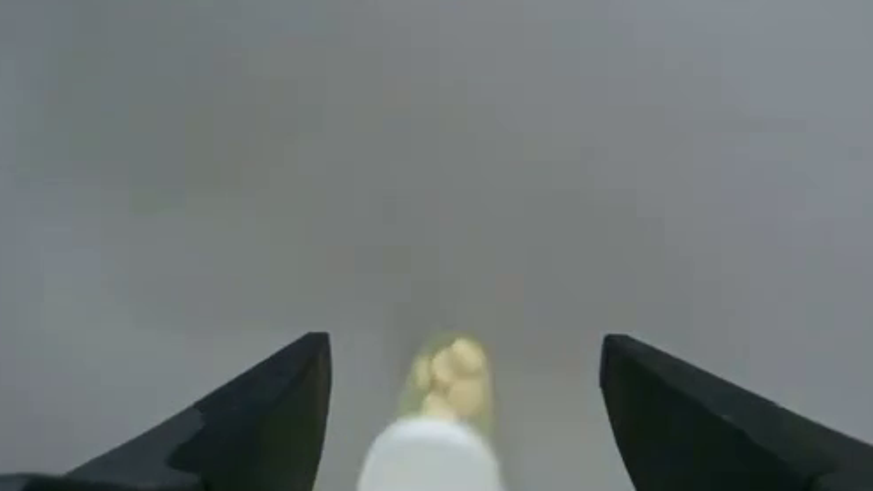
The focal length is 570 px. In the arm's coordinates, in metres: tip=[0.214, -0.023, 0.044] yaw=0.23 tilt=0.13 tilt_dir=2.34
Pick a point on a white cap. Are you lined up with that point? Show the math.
White cap: at (429, 484)
Spot straight below the gripper: (466, 291)
Error right in the picture ≈ -0.007 m
Error up in the picture ≈ -0.019 m
Picture right, in the arm's axes = (cos(yaw), sin(yaw)) = (cos(0.23), sin(0.23)) = (0.974, 0.228)
Picture up, in the arm's axes = (-sin(yaw), cos(yaw)) = (-0.228, 0.974)
Move = error right × picture right + error up × picture up = -0.007 × (0.974, 0.228) + (-0.019) × (-0.228, 0.974) = (-0.002, -0.020) m
Goal = tip + move = (0.214, -0.023) + (-0.002, -0.020) = (0.212, -0.043) m
Length of the move = √((-0.002)² + (-0.020)²) = 0.02010 m
Lined up (within 0.02 m)? 0.02010 ≥ 0.02, so no
